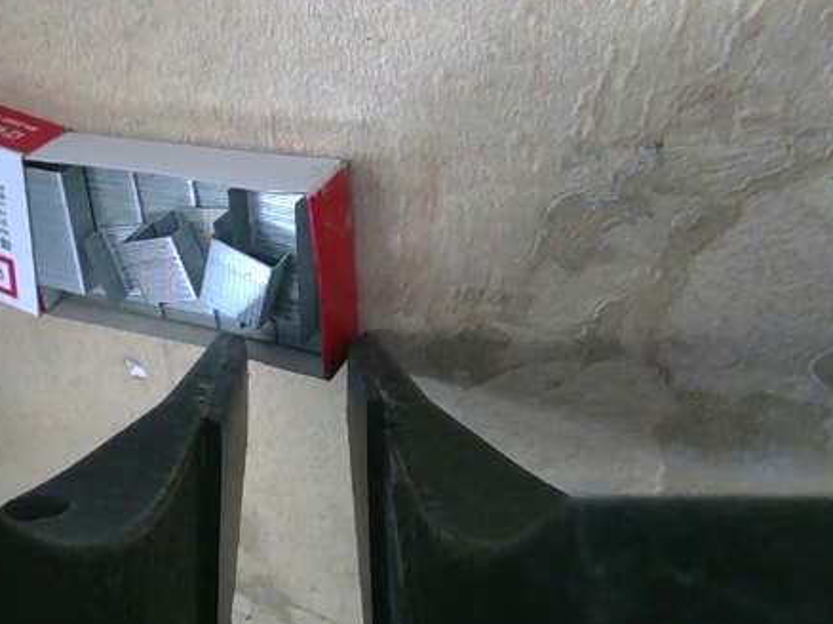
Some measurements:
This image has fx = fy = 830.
Q: How far ahead along the tool axis is the box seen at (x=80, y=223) from the TCP? Tell me briefly.
A: 2.1cm ahead.
Q: So is the box left of the fingers, or right of them? Tell me briefly.
A: Left, as far as I can tell.
